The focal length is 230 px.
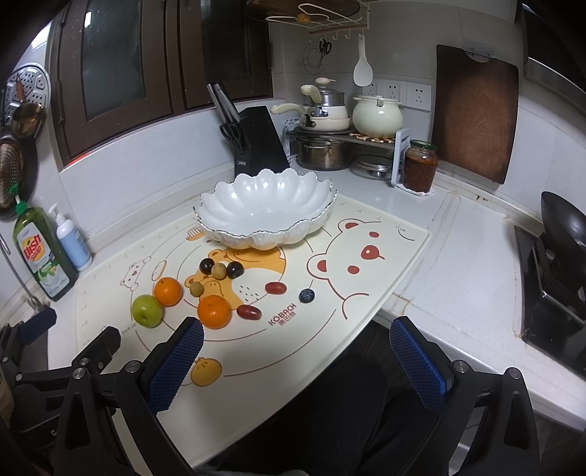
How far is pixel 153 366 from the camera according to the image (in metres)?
0.065

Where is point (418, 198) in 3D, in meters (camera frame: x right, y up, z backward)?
(0.340, 0.150, -0.554)

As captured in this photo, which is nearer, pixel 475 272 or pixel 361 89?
pixel 475 272

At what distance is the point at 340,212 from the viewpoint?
19.50 inches

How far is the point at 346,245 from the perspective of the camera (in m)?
0.403

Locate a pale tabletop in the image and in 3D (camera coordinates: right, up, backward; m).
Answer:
(458, 264), at (0.305, -0.023, -0.346)

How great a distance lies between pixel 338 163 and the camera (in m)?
0.700

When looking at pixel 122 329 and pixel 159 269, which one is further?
pixel 159 269

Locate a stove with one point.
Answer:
[549, 278]

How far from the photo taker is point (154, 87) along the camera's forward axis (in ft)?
1.380

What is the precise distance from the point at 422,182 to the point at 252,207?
0.469 m

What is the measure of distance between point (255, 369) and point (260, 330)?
0.055 m

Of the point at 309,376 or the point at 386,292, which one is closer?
the point at 309,376

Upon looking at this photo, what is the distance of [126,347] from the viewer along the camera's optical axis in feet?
0.801

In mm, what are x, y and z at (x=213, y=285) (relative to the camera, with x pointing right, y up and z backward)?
(-133, -54, -343)

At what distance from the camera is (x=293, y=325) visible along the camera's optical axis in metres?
0.281

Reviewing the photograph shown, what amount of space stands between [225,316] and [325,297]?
141 mm

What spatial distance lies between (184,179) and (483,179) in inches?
36.85

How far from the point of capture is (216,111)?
550mm
